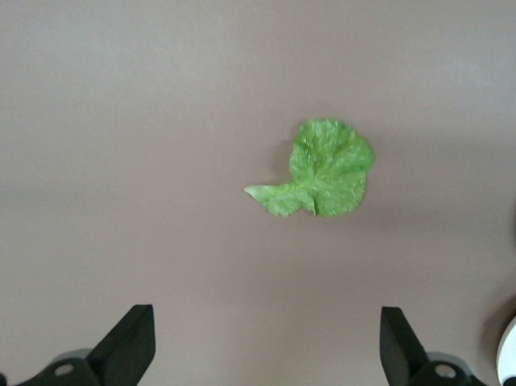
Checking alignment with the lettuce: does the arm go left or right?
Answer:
right
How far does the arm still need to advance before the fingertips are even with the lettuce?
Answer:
13.4 in
